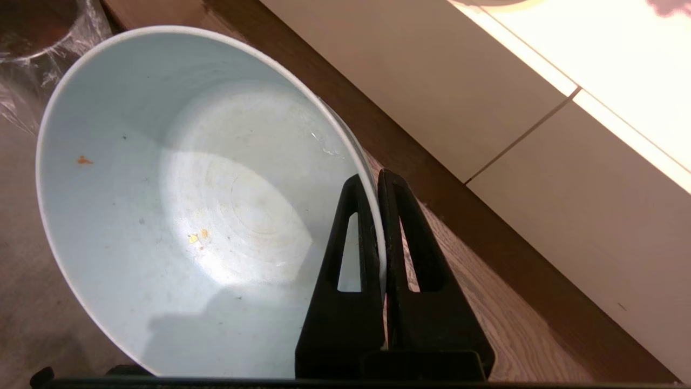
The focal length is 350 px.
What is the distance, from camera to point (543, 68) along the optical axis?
35.1cm

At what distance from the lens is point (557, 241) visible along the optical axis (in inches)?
21.06

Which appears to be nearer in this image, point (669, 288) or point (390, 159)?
point (669, 288)

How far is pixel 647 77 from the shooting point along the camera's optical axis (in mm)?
353

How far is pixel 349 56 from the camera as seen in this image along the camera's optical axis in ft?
2.023

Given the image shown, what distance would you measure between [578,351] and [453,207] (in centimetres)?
36.4

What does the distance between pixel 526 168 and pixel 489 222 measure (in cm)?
28.7

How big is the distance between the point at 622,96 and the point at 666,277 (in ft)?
0.783

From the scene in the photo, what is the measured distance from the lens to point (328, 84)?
31.87 inches

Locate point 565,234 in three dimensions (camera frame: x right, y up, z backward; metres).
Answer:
(0.322, -0.052, -0.509)

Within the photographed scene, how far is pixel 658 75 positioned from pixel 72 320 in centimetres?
95.4

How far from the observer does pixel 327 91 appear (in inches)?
31.65

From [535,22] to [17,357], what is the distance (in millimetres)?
964

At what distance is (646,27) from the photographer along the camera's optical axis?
0.369 meters

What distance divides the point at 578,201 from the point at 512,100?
0.161 m

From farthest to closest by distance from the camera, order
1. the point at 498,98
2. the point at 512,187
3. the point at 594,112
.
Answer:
1. the point at 512,187
2. the point at 498,98
3. the point at 594,112

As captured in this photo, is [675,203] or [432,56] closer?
[675,203]

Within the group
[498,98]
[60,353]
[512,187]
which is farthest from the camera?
[60,353]

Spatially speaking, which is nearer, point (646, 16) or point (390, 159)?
point (646, 16)

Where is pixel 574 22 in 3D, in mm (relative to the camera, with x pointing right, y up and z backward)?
(243, 187, -367)

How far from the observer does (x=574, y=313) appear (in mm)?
693

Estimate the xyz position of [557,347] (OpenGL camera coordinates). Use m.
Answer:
(0.412, -0.288, -0.676)

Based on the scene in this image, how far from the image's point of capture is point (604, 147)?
35.5 centimetres
